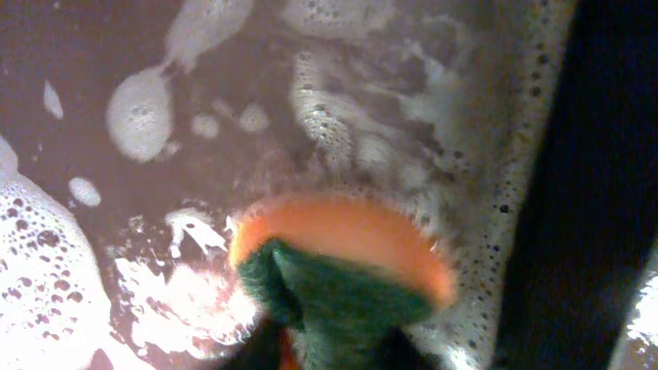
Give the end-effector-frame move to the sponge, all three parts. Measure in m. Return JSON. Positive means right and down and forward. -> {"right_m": 0.010, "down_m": -0.014, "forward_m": -0.010}
